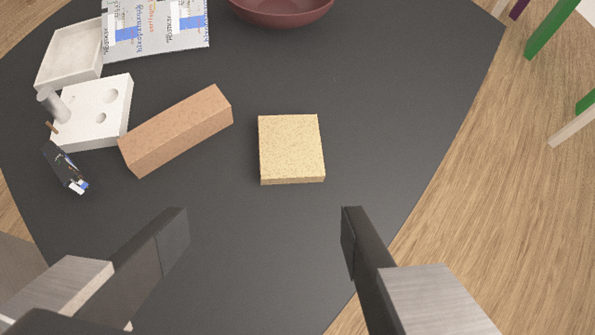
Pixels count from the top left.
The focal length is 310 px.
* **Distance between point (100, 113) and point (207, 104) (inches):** 6.3
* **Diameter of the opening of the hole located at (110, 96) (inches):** 1.0
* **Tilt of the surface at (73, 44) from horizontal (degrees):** 0
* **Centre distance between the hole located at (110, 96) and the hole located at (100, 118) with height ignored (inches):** 1.4
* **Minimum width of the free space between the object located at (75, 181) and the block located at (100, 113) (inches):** 0.3
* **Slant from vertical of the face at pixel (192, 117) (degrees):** 90
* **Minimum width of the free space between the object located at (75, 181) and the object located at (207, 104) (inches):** 2.4
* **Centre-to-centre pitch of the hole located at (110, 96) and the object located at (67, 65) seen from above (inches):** 6.6
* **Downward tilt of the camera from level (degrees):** 66
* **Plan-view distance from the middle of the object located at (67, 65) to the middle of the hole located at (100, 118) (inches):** 7.5
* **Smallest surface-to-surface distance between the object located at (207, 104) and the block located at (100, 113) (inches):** 0.7
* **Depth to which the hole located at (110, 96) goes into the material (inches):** 0.5
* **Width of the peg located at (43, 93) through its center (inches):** 1.0
